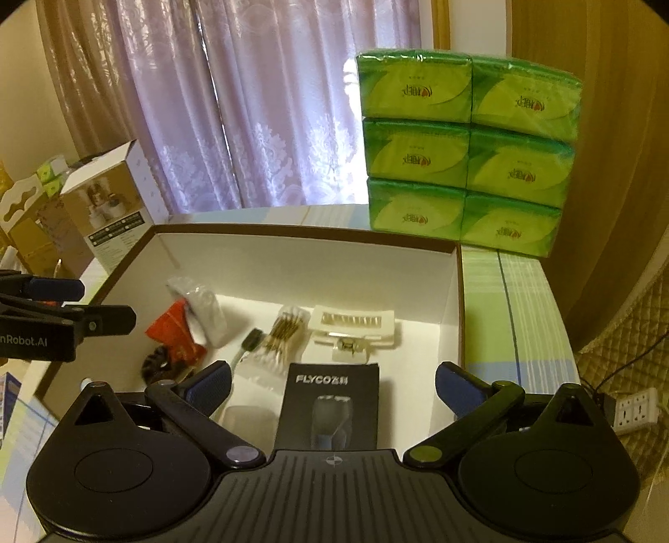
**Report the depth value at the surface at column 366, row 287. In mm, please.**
About 312 millimetres.

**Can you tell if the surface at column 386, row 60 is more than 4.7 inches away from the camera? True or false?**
True.

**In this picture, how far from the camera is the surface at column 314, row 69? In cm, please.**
About 99.7 centimetres.

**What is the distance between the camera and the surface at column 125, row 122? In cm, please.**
About 109.1 centimetres.

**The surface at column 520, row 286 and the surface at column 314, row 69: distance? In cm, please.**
About 111.5 centimetres.

